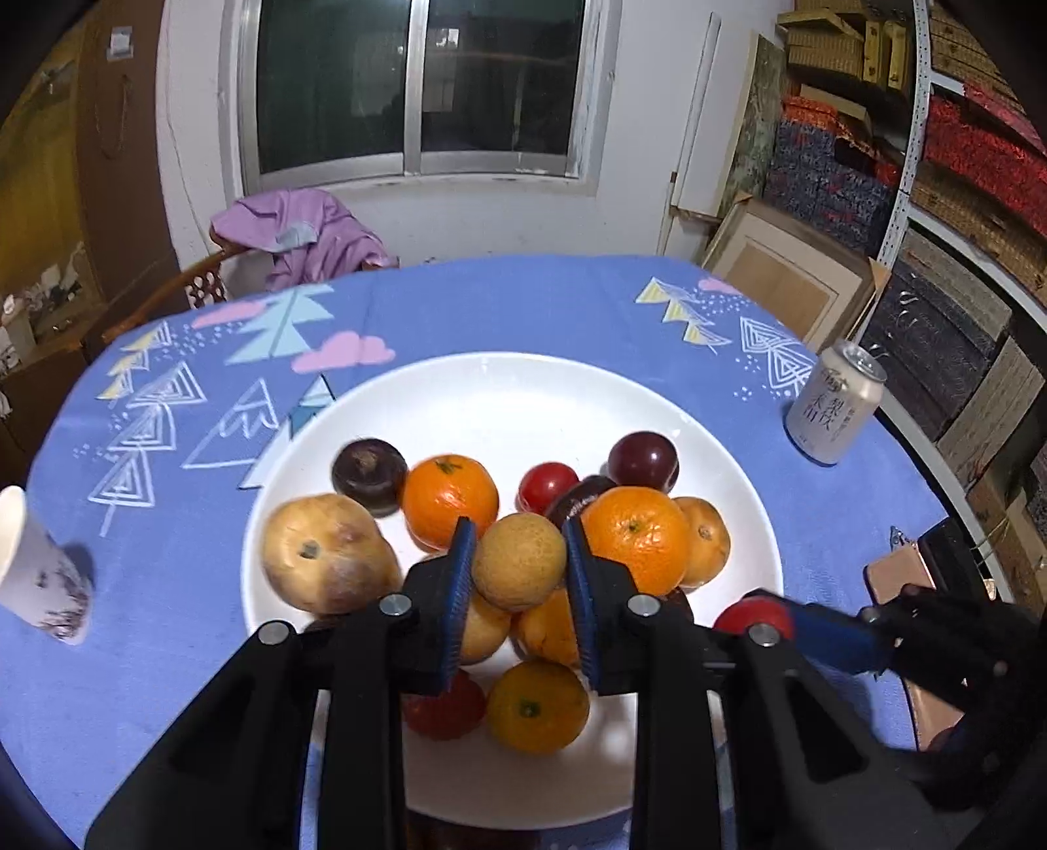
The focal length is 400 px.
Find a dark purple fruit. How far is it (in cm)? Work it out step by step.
Pixel: (641, 458)
Edge pixels: (609, 454), (678, 464)
Size in pixels = √((678 − 609)² + (464 − 454)²) = 70 px
Real size ≈ 3.7 cm
Distance = focal length × real size / size in pixels = 400 × 3.7 / 70 = 21.1 cm
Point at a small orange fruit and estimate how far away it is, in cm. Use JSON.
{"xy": [634, 526], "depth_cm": 13.6}
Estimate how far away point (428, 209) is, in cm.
107.3
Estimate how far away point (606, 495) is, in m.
0.151
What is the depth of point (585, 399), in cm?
25.9
